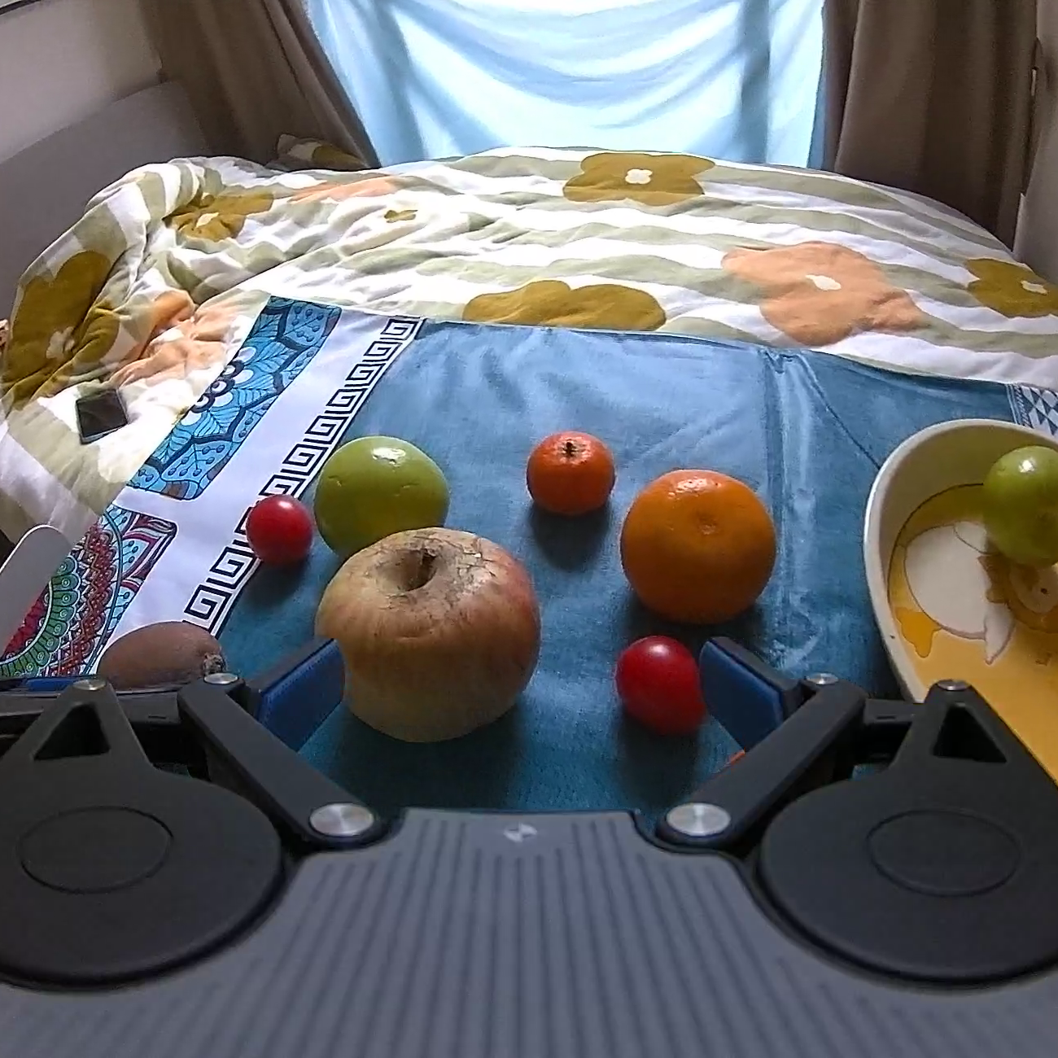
[INFO] closer one (the phone, the red tomato): the red tomato
[INFO] depth to the flowered duvet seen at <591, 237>: 87.2 centimetres
[INFO] measured depth of the small mandarin: 25.2 centimetres
[INFO] farther object (the green apple seen at <381, 492> | the large orange): the green apple
[INFO] the green apple seen at <381, 492> ↔ the red tomato seen at <659, 682> distance: 12.5 centimetres
